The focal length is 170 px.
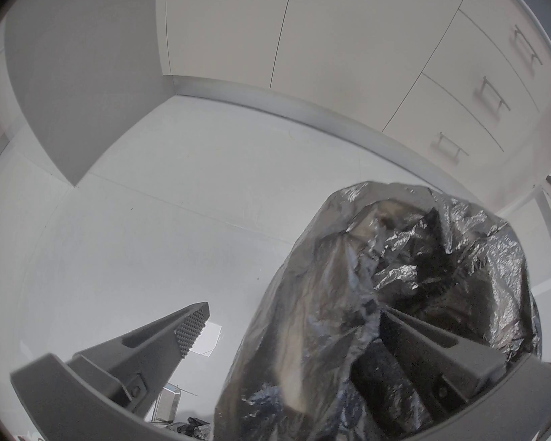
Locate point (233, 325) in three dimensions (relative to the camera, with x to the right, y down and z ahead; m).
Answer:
(-0.071, 0.172, 0.255)

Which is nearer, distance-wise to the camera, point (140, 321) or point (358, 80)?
point (140, 321)

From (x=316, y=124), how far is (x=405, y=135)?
0.31 m

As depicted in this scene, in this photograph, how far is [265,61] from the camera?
38.7 cm

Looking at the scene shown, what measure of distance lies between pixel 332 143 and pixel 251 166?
31.4 centimetres

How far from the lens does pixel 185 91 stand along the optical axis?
55.8 cm

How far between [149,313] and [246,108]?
26.51 inches

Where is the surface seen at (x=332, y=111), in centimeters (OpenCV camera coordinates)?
(18.5, -36.3, 50.3)

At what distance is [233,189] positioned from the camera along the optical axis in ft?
1.28

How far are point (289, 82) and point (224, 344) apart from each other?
2.111ft

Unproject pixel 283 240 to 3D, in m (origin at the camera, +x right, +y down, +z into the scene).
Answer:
(0.016, 0.041, 0.350)

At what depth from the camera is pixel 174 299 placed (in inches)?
10.13

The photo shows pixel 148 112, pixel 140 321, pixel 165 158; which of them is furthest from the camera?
pixel 148 112

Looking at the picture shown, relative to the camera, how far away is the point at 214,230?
1.098 feet

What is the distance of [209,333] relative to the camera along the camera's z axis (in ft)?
0.80

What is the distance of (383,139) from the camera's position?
1.704 feet

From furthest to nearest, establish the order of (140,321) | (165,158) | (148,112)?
(148,112) → (165,158) → (140,321)

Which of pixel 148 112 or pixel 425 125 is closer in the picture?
pixel 425 125

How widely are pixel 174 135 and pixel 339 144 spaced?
544 millimetres

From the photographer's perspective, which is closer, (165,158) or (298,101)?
(165,158)

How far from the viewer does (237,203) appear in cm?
37.6

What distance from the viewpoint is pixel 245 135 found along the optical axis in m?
0.50

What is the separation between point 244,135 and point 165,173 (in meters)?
0.25
